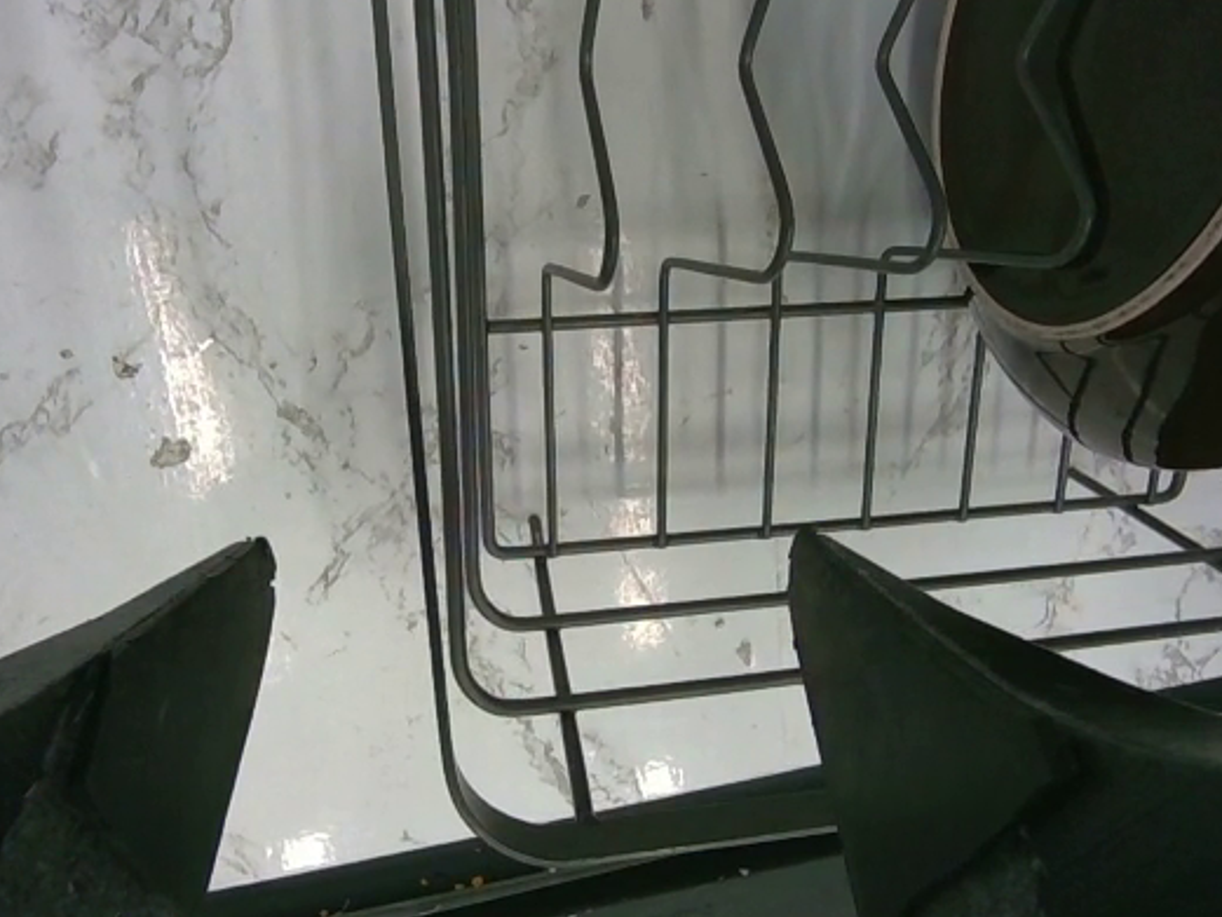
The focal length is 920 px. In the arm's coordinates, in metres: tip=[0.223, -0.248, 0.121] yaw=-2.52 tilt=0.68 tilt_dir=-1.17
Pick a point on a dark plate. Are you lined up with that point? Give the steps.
Dark plate: pixel (1143, 343)
Going straight down, the gripper lands at: (463, 434)
Gap right in the image ~ 0.112 m
Gap up in the image ~ 0.033 m
Image right, in the arm's axes = (cos(yaw), sin(yaw)) = (cos(-2.52), sin(-2.52)) = (-0.813, -0.582)
Image up, in the arm's axes = (-sin(yaw), cos(yaw)) = (0.582, -0.813)
Move = gap right * image right + gap up * image up = 0.112 * (-0.813, -0.582) + 0.033 * (0.582, -0.813) = (-0.072, -0.092) m
Target = tip + move = (0.223, -0.248) + (-0.072, -0.092) = (0.151, -0.340) m
Distance to move = sqrt((-0.072)**2 + (-0.092)**2) = 0.117 m
Lined up (within 0.02 m)? 0.117 >= 0.02, so no
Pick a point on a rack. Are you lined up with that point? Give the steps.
Rack: pixel (784, 805)
Going straight down, the gripper lands at: (463, 434)
Gap right in the image ~ 0.049 m
Gap up in the image ~ -0.052 m
Image right, in the arm's axes = (cos(yaw), sin(yaw)) = (cos(-2.52), sin(-2.52)) = (-0.813, -0.582)
Image up, in the arm's axes = (-sin(yaw), cos(yaw)) = (0.582, -0.813)
Move = gap right * image right + gap up * image up = 0.049 * (-0.813, -0.582) + (-0.052) * (0.582, -0.813) = (-0.070, 0.014) m
Target = tip + move = (0.223, -0.248) + (-0.070, 0.014) = (0.153, -0.234) m
Distance to move = sqrt((-0.070)**2 + 0.014**2) = 0.071 m
Lined up (within 0.02 m)? 0.071 >= 0.02, so no
